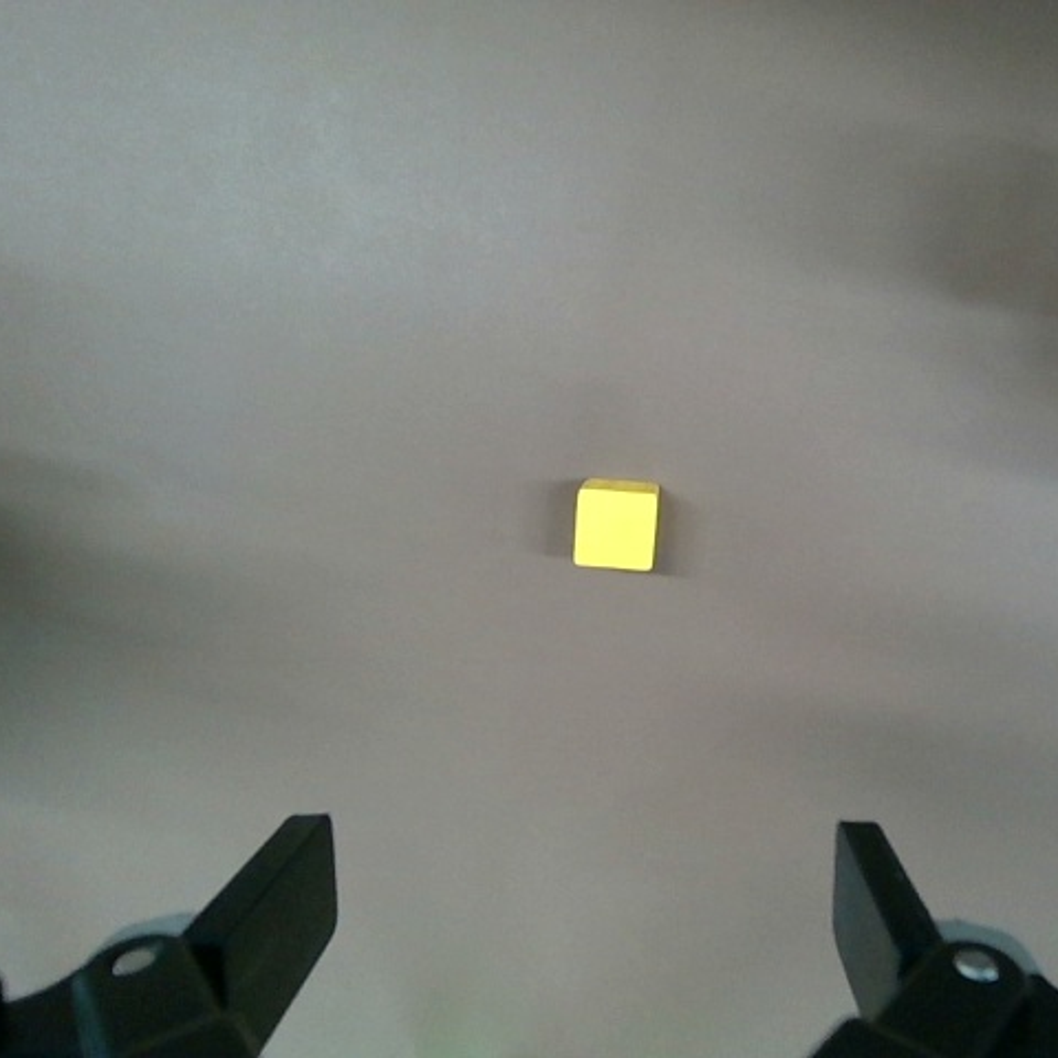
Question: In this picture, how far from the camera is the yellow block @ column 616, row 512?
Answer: 20.9 inches

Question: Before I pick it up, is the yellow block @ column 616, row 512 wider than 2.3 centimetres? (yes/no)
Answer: yes

